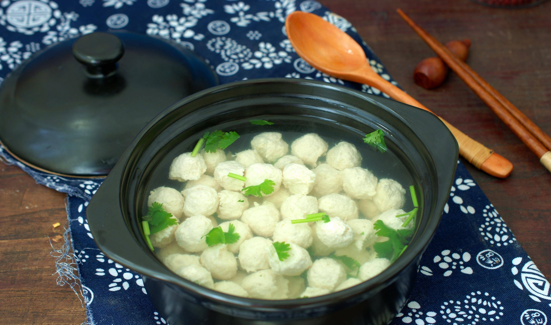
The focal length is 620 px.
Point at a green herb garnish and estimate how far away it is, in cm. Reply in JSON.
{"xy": [215, 141], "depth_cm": 43.8}
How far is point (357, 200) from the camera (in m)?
0.415
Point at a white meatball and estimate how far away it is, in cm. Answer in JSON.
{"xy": [266, 285], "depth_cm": 36.6}
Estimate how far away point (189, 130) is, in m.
0.429
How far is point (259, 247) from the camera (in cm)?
38.2
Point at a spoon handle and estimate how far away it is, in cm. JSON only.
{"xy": [463, 139], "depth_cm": 51.4}
